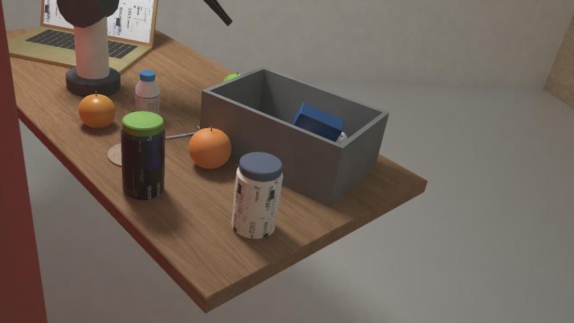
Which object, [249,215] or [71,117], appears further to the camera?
[71,117]

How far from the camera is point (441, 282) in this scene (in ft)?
6.708

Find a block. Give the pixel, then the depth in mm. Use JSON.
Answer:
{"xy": [318, 122], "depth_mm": 932}

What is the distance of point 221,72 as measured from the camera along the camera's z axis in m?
1.373

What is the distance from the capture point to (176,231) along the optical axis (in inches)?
30.97

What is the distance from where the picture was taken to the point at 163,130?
813 mm

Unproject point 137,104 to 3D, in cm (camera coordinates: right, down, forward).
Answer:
(-30.5, -11.7, 104.5)

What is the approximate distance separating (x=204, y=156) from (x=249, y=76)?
0.775 feet

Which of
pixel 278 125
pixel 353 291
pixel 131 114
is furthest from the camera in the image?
pixel 353 291

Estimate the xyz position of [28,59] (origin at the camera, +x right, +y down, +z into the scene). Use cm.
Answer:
(-64.0, -25.1, 126.9)

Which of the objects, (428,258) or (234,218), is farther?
(428,258)

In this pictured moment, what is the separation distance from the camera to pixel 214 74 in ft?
4.455

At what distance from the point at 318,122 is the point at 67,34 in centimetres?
88.0

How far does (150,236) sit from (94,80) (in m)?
0.520

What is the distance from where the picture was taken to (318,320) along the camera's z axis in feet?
5.873

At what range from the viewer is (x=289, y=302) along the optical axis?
1.845m

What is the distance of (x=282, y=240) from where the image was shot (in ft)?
2.638

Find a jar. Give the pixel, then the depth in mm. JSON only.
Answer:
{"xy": [143, 155], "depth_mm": 794}

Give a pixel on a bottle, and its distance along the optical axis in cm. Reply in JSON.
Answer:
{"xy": [147, 93], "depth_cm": 102.6}

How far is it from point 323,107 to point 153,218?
0.428m
